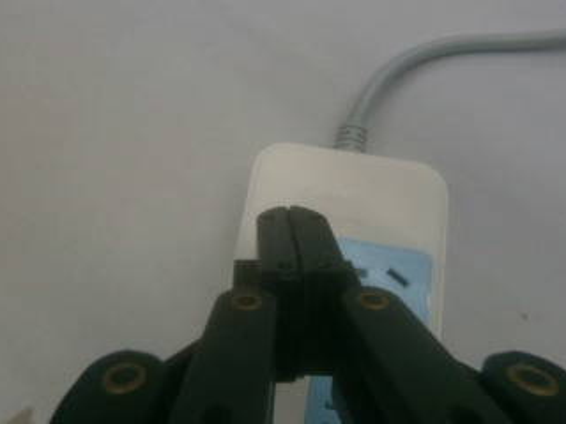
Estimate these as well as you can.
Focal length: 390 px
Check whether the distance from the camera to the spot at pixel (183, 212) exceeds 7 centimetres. yes
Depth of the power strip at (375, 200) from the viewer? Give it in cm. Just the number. 13.7
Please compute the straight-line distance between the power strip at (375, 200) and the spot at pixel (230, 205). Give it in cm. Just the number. 6.2
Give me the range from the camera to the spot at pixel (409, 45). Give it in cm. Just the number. 18.9
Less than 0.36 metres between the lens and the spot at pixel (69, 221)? yes
